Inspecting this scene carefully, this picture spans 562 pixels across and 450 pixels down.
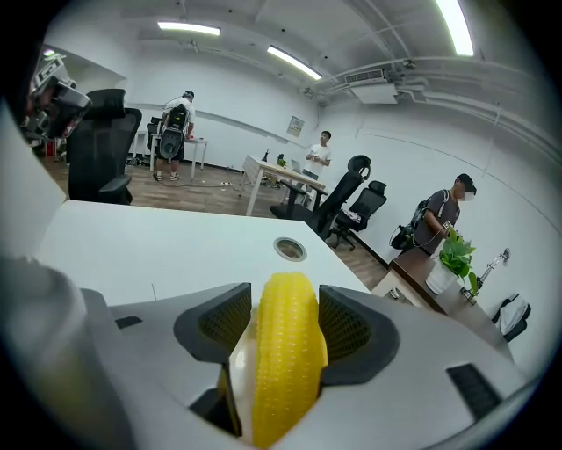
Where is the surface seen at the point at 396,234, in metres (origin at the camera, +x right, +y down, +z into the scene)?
(1.997, 0.226, 1.896)

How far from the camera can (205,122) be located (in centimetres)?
281.5

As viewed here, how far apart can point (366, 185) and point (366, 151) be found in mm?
791

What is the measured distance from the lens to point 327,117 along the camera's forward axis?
11.208ft

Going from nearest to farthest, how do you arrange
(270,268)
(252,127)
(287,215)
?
(270,268)
(287,215)
(252,127)

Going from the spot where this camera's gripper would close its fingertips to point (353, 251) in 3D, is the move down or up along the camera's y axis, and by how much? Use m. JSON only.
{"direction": "down", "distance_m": 0.471}

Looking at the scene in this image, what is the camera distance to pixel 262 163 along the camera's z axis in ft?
4.986

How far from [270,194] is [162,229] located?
2.993m

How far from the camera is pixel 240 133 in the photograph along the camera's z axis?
3.320 meters

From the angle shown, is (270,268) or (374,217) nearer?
(270,268)

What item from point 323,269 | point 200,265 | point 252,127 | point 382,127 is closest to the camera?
point 200,265

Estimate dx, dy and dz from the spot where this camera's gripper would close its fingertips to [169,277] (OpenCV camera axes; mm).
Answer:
(-126, 14, 17)

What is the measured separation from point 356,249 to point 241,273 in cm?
253.0

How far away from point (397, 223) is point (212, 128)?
15.884ft

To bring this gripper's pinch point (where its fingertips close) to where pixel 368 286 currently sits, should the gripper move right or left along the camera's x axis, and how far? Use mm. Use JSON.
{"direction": "right", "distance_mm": 1084}

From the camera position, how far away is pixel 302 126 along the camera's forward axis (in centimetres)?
377.6

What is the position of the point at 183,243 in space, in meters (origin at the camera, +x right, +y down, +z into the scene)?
(-0.149, 0.034, 0.174)

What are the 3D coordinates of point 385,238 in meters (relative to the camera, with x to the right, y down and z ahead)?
(1.898, 0.317, 2.060)

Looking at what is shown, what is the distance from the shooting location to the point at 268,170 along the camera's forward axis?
4.919 feet

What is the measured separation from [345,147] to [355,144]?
0.931 feet

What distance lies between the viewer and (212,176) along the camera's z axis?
2903 mm

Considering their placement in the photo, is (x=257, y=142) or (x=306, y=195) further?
(x=257, y=142)

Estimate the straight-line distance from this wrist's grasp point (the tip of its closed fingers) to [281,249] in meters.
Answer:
0.140

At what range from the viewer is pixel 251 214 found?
1.964 metres

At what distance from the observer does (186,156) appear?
3013 millimetres

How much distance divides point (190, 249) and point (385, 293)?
2.021ft

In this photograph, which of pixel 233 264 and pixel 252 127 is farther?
pixel 252 127
